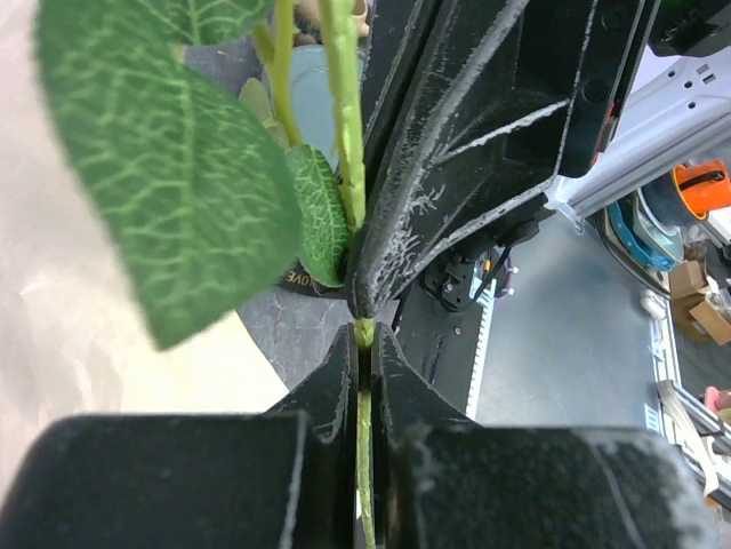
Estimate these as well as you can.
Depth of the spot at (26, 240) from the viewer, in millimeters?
Close to 331 mm.
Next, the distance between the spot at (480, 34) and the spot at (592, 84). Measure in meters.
Somewhere around 0.049 m.
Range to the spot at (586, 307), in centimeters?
It's about 73.2 cm away.
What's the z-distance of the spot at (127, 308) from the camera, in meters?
That's 0.346 m.
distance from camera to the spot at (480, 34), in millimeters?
Close to 91 mm.
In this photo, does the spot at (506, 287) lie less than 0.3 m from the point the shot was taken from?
no
